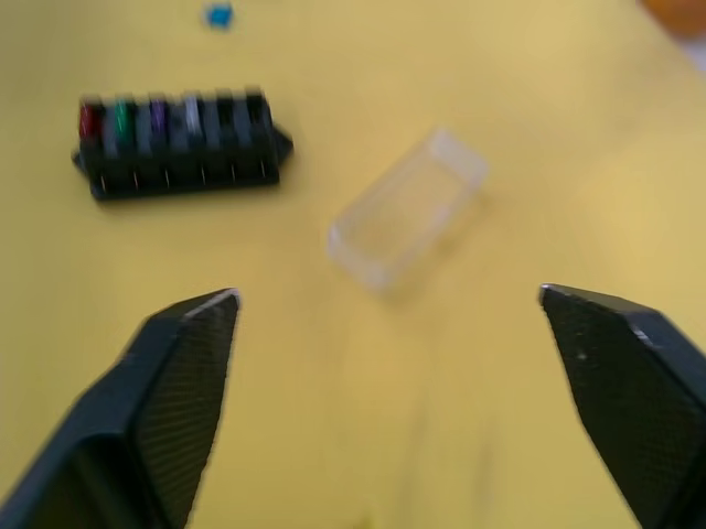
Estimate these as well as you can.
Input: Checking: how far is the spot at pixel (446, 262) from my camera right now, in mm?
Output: 213 mm.
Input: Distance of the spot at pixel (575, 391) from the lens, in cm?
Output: 8.9 cm.
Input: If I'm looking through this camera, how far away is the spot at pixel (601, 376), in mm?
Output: 79 mm.
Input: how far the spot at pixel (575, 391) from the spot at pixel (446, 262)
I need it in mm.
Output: 127 mm.
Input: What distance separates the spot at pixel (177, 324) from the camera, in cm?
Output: 7.2 cm.
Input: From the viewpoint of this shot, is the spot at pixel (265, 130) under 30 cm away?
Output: Yes.
